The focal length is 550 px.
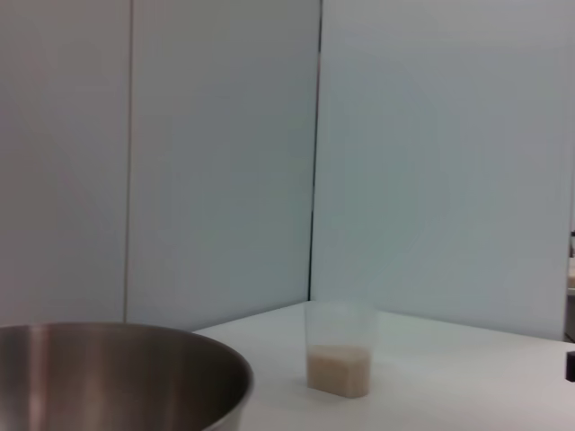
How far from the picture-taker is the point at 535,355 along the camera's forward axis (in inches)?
26.47

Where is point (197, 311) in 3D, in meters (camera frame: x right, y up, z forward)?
(-0.112, -0.124, 0.726)

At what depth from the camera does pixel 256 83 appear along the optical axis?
784 mm

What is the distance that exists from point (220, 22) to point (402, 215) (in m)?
0.40

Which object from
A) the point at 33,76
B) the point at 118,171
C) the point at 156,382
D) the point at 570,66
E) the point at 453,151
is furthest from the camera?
the point at 453,151

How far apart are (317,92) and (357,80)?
2.77 inches

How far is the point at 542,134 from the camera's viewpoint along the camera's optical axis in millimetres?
749

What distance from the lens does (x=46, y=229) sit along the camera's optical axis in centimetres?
54.4

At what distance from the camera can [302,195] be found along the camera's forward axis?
2.989 feet

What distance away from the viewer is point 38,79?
0.52m

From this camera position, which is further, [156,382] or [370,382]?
[370,382]

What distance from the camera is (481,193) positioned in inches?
31.34

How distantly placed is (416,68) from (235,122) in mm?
294

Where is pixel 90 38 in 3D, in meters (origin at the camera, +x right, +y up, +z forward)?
(-0.195, 0.183, 0.563)

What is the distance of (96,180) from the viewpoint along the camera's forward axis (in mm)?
585

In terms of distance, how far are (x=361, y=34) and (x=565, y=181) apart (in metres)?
0.38

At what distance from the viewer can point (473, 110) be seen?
31.27 inches

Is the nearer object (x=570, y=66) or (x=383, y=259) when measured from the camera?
(x=570, y=66)

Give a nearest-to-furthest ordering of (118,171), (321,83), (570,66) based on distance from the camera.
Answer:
(118,171) < (570,66) < (321,83)

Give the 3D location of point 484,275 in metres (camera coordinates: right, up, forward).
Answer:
(0.296, -0.084, 0.802)

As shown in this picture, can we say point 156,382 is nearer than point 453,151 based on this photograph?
Yes

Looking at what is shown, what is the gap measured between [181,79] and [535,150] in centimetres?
48.2

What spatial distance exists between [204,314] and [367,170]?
353mm
